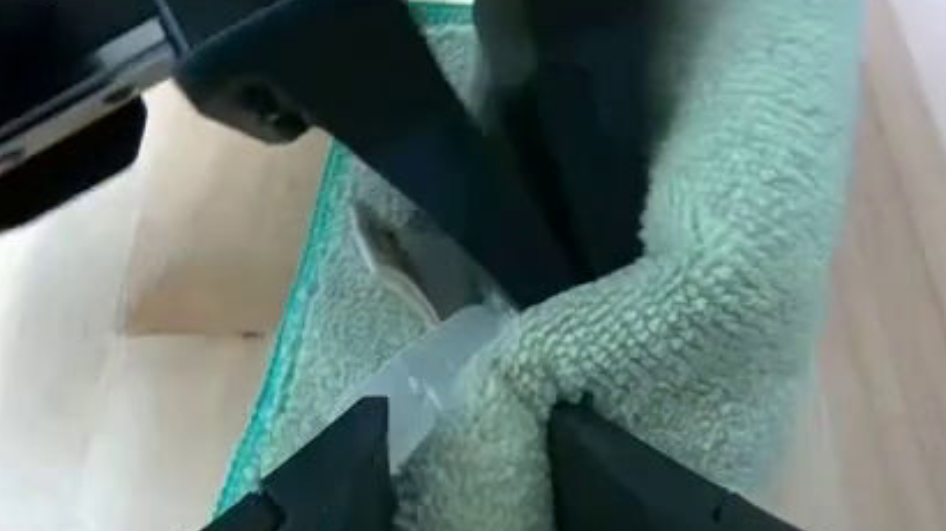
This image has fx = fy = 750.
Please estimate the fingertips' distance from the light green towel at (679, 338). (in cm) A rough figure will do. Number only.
3
